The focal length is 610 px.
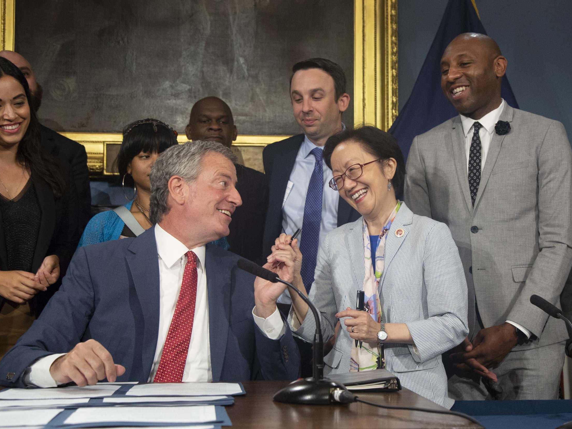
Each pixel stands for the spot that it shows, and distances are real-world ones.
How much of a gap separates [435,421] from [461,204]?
66.0 inches

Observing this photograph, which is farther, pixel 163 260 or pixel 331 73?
pixel 331 73

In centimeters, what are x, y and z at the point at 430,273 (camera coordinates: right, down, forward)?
(55, 22, 228)

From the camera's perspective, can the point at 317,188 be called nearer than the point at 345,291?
No

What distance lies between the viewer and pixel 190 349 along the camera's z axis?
2.18 m

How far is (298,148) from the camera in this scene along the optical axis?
3435 millimetres

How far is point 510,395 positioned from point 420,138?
1313 millimetres

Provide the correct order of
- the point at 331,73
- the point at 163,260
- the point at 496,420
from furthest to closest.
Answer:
the point at 331,73 → the point at 163,260 → the point at 496,420

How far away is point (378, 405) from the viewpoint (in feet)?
4.76

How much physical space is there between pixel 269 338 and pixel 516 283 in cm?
125

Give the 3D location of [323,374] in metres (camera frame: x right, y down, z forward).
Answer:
(0.14, 0.59, 2.23)

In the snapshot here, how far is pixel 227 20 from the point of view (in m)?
4.14

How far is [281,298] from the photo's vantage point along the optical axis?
123 inches

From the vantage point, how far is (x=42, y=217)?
9.32 feet

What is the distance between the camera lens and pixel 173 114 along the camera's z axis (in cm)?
406

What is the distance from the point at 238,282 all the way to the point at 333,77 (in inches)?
59.8

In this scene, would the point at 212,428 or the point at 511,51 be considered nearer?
the point at 212,428

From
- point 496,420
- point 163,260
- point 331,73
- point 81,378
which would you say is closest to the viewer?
point 81,378

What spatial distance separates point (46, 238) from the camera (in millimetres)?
2833

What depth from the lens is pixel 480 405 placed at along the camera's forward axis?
2.10 meters

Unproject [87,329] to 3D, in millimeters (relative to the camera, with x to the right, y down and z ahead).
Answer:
(-710, 412, 2192)

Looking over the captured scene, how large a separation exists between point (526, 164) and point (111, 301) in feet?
6.25

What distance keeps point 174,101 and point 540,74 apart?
2598mm
